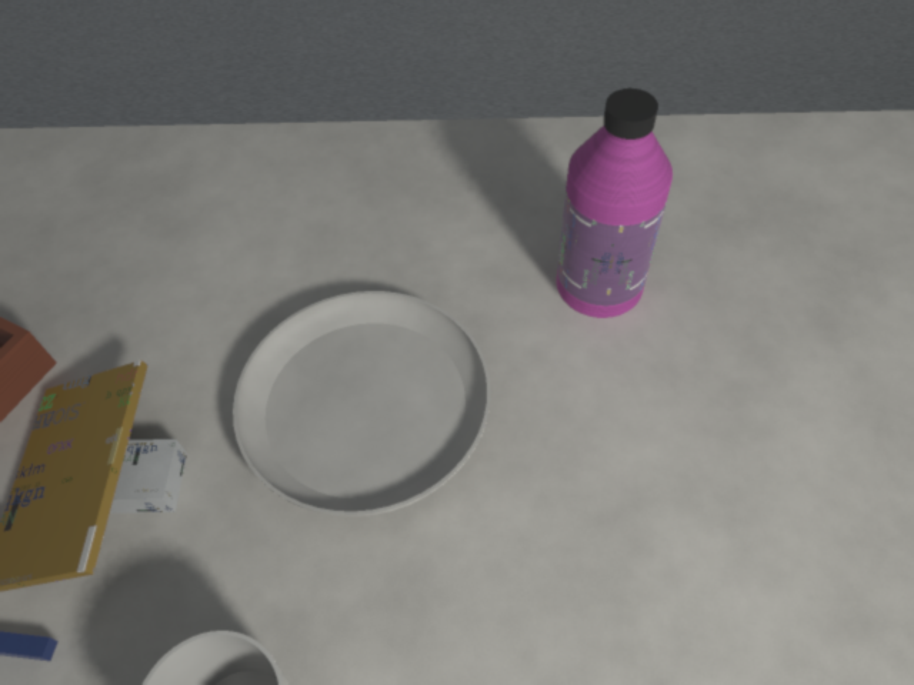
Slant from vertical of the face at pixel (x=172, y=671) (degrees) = 4
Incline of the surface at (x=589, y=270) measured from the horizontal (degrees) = 90
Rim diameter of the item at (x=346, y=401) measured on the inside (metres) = 0.166
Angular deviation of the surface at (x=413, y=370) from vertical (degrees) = 90
